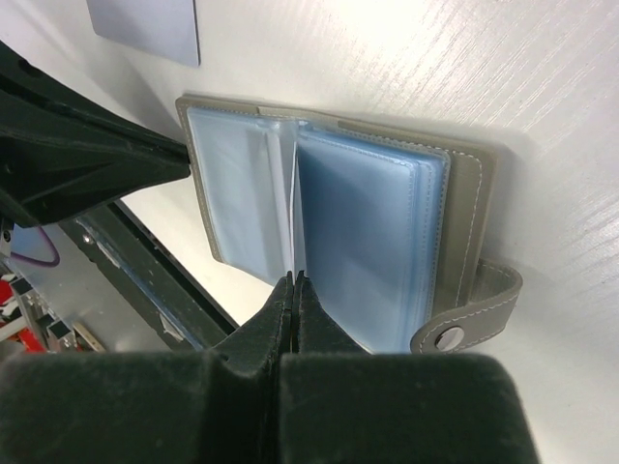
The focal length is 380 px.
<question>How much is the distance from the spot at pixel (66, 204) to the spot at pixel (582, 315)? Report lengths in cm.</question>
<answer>~23.6 centimetres</answer>
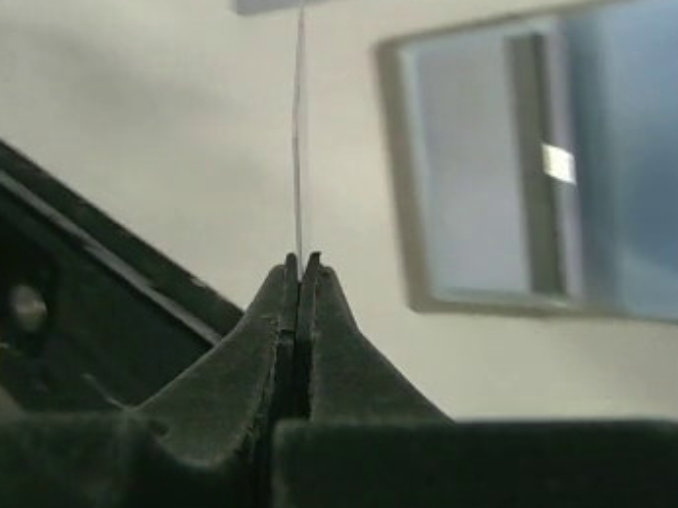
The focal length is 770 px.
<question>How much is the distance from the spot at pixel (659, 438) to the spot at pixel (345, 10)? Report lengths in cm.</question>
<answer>~27.8 centimetres</answer>
